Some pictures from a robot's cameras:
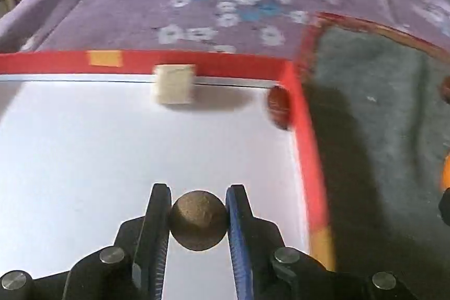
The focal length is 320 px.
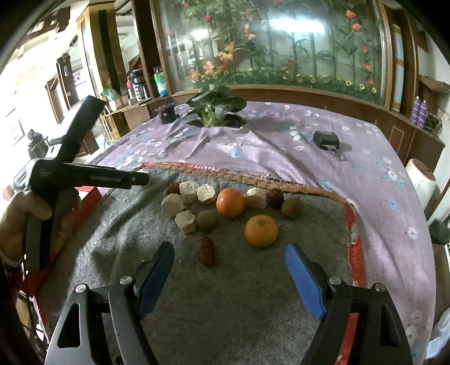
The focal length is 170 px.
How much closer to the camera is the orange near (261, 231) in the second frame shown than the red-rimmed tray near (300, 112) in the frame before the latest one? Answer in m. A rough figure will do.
0.03 m
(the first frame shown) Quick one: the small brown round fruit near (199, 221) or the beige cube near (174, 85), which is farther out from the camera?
the beige cube
